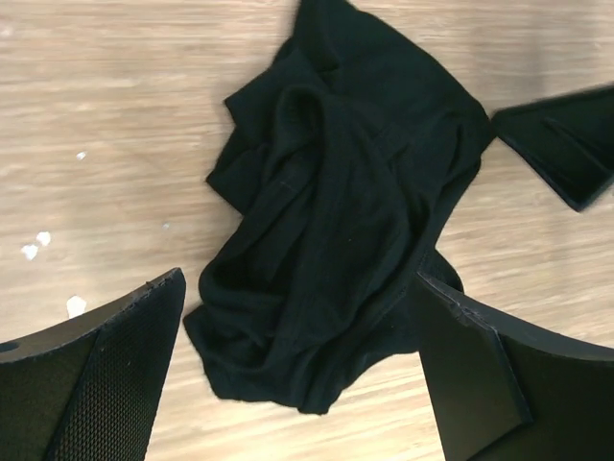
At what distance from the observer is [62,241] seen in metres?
0.214

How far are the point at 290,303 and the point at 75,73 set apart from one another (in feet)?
0.578

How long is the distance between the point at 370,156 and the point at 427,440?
8.80 inches

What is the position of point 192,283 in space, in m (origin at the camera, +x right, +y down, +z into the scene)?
(-0.072, 0.032, 0.234)

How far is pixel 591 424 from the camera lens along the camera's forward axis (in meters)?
0.060

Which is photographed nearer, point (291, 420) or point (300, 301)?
point (300, 301)

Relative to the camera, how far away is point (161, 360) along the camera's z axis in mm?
125

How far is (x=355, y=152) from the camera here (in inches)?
8.66

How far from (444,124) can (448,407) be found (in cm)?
19.7

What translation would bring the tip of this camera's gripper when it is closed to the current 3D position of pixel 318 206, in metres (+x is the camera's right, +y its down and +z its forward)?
(0.010, -0.033, 0.072)

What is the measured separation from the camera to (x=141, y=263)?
0.226m

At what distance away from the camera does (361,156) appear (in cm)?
22.1

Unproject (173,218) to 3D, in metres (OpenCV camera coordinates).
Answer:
(-0.082, -0.009, 0.228)

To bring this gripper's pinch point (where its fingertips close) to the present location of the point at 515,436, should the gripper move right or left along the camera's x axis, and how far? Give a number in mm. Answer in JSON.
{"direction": "right", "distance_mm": 47}

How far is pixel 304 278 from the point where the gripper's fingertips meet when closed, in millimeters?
72

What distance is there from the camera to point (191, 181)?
8.98 inches

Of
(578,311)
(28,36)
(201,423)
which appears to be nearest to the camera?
(28,36)

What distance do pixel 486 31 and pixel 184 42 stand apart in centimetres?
20.9

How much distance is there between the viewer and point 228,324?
0.734 ft

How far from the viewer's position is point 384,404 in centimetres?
27.6

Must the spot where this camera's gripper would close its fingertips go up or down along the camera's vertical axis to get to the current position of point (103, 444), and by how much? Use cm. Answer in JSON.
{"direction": "down", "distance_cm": 3.2}

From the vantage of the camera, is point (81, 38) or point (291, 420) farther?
point (291, 420)

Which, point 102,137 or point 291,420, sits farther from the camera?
point 291,420

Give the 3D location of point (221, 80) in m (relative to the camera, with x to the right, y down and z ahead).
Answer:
(-0.052, -0.092, 0.227)

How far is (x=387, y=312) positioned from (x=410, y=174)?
3.46 inches

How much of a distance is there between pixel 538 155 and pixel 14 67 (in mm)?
296

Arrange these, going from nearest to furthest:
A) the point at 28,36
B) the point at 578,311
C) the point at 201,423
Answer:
the point at 28,36 < the point at 201,423 < the point at 578,311
